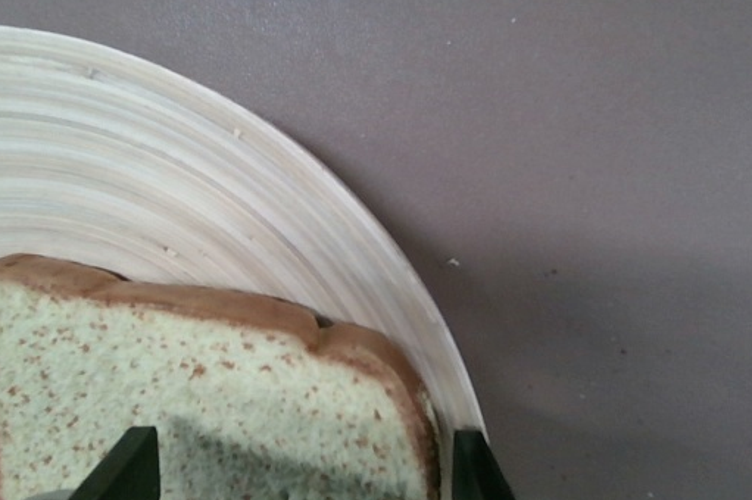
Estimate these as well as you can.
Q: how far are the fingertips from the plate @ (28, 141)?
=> 119 mm.
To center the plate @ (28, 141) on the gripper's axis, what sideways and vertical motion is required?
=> Left 81 mm, up 88 mm.
